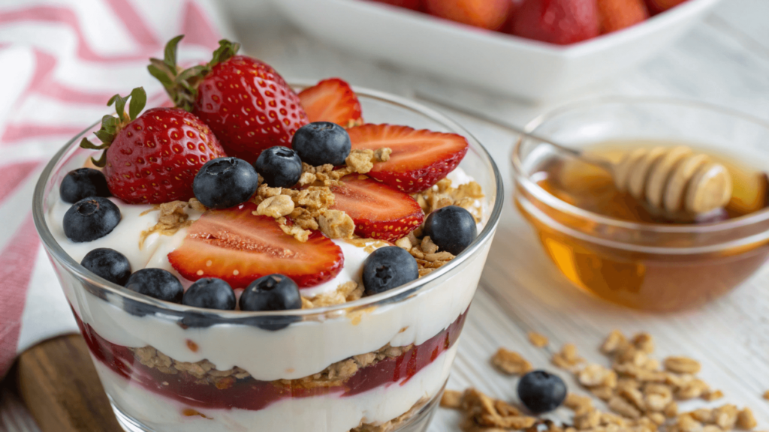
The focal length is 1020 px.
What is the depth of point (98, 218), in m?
0.229
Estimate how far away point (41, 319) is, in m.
0.281
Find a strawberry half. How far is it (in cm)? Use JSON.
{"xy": [253, 250], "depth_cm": 21.9}
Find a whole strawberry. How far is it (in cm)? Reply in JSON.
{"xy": [234, 99], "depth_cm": 25.1}
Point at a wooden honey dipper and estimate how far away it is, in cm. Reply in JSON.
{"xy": [672, 180], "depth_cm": 32.8}
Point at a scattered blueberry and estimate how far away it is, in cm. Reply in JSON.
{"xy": [224, 182], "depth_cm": 22.4}
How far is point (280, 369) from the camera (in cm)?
20.9
